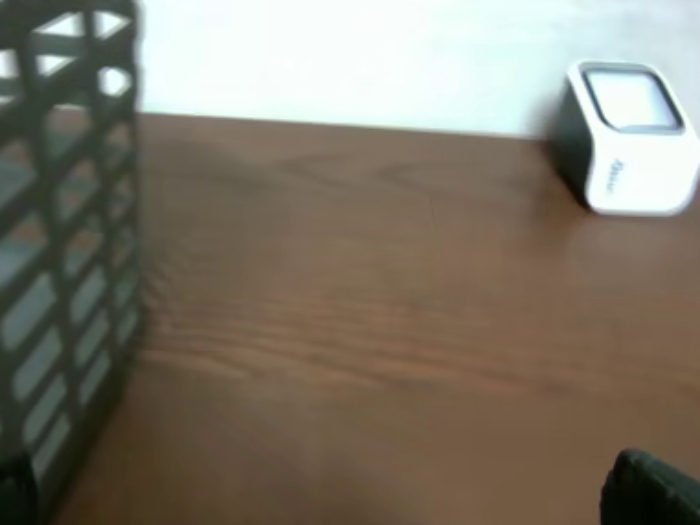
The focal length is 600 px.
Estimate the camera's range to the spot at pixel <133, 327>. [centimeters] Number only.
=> 28.1
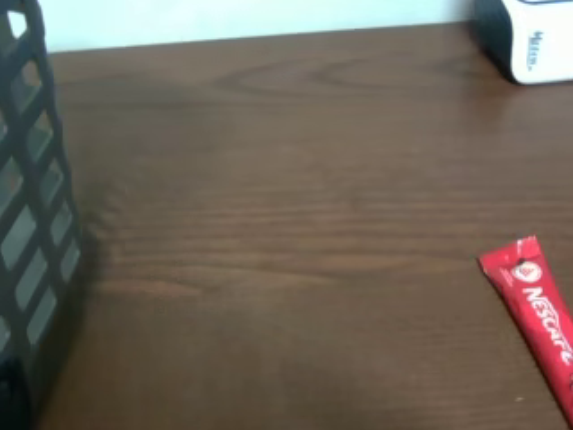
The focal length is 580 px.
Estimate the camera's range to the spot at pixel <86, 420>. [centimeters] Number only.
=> 27.1
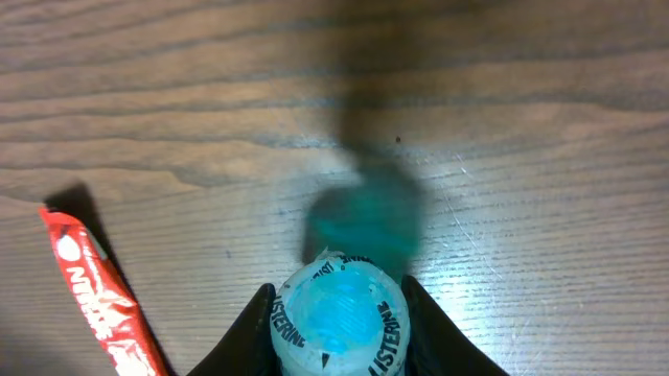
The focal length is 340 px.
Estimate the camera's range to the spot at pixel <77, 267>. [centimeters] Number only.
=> 17.6
